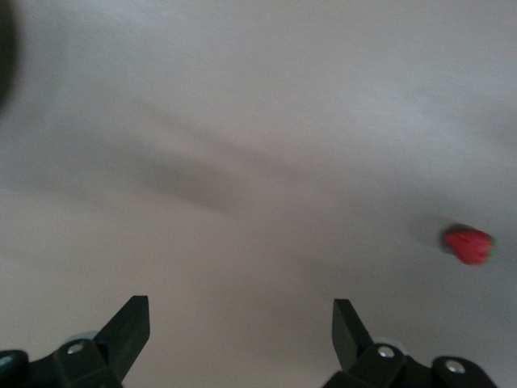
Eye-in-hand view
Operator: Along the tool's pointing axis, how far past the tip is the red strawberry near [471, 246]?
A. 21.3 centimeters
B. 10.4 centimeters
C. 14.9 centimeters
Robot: B. 10.4 centimeters
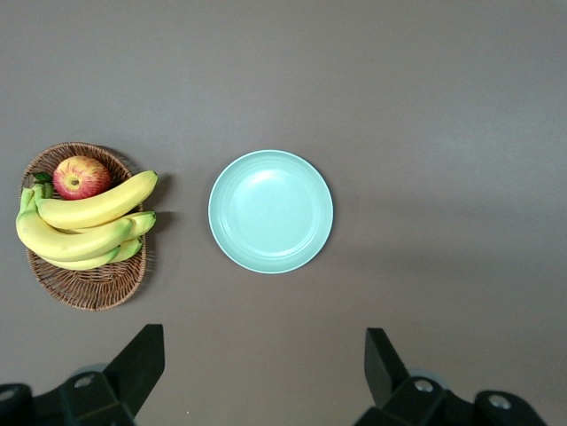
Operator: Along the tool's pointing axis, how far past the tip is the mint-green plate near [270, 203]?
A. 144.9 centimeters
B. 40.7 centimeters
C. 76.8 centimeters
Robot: B. 40.7 centimeters
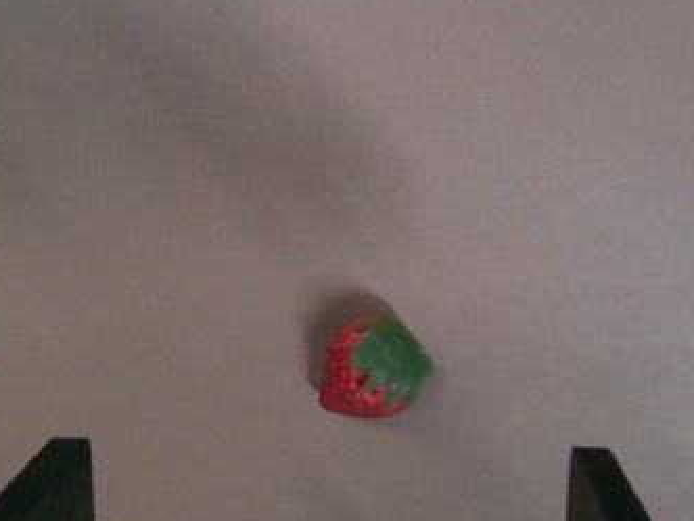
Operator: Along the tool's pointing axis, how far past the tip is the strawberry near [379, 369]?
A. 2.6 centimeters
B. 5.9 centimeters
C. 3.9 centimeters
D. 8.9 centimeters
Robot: D. 8.9 centimeters
